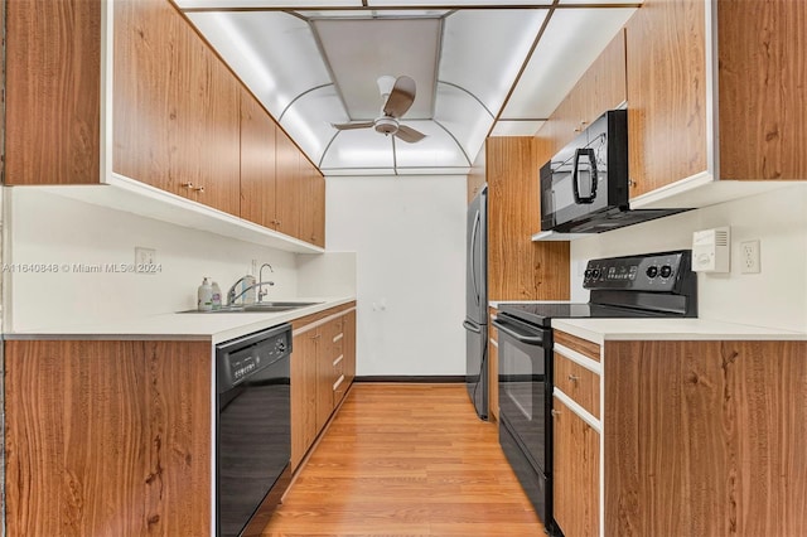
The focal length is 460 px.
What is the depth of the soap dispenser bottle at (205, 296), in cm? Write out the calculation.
Endpoints: (205, 277), (204, 311)
Real size ≈ 18.5 cm
Apparent size = sqrt((205 - 204)^2 + (311 - 277)^2) = 34 px
Depth = focal length * real size / apparent size = 460 * 18.5 / 34 = 250.3 cm
